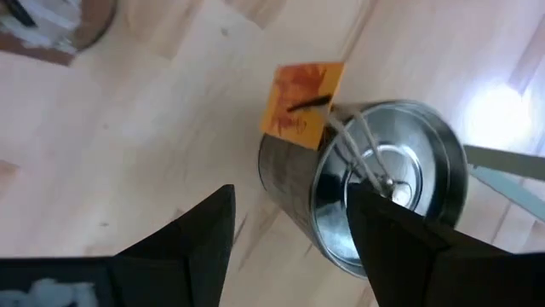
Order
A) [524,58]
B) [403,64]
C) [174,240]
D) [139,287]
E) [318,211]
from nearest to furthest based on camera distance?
[139,287], [174,240], [318,211], [403,64], [524,58]

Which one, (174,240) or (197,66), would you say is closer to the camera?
(174,240)

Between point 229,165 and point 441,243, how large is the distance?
0.451ft

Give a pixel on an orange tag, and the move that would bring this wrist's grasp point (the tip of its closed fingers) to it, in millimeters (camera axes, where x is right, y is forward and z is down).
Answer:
(303, 97), offset (3, 10, -42)

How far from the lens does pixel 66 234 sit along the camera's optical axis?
0.535 feet

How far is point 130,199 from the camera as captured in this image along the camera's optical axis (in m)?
0.170

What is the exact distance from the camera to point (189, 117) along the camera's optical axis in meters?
0.173

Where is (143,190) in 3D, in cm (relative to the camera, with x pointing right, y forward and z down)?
(-7.9, 17.1, 2.3)

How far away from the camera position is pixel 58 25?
0.336 ft

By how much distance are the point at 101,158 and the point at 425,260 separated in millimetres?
169

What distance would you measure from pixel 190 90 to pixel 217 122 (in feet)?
0.083

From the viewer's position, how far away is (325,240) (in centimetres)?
11.3

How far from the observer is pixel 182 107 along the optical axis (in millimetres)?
171

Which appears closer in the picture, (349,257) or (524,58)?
(349,257)

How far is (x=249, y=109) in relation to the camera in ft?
0.598

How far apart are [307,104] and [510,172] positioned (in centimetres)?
16.3

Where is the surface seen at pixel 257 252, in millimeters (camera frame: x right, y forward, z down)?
(-10, 196, 70)

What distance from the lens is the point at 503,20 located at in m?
0.228
